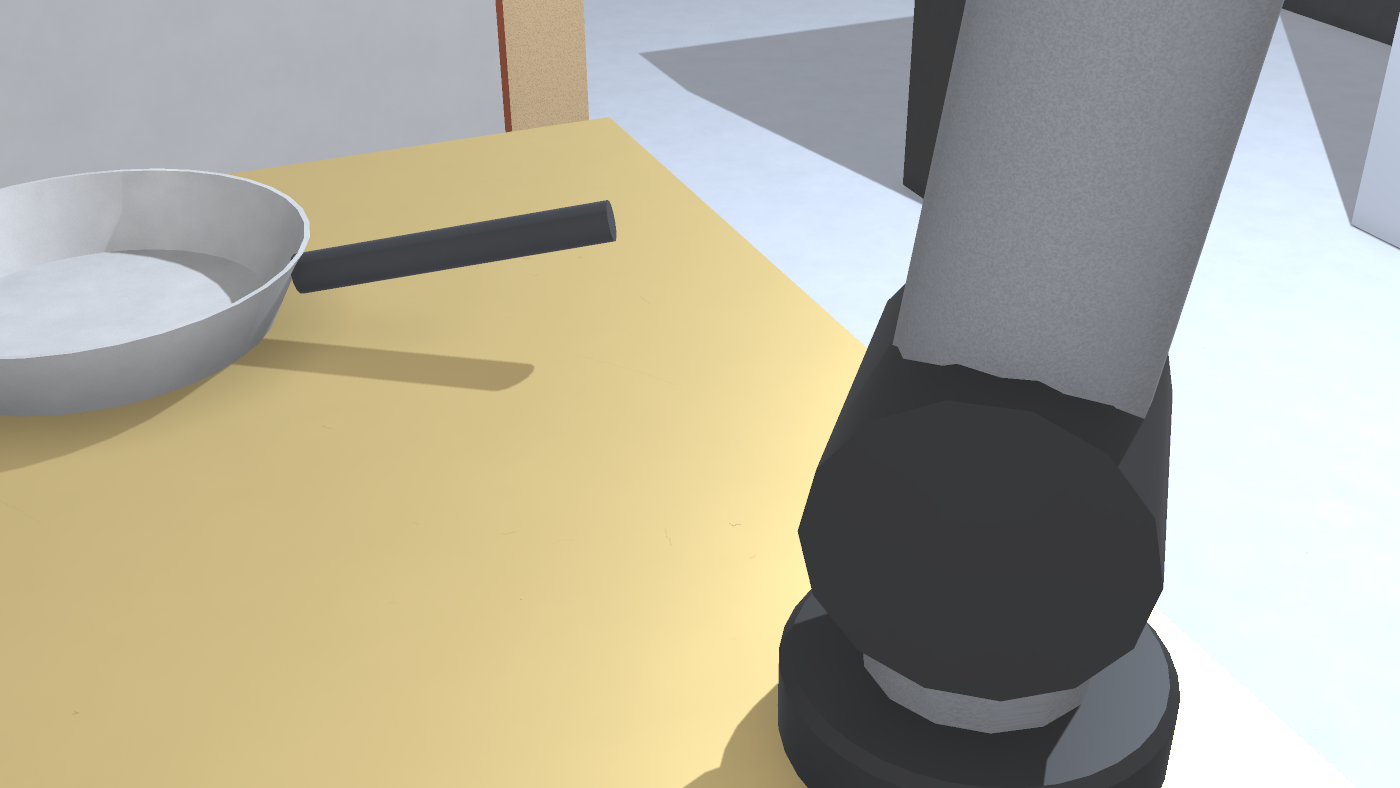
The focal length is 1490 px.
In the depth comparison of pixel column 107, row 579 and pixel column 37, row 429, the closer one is pixel column 107, row 579.
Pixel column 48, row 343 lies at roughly 79.1 cm from the camera.
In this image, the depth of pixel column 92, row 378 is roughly 71.5 cm.
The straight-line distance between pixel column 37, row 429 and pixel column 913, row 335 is 47.8 cm.
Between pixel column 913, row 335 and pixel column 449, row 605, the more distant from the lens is pixel column 449, row 605.
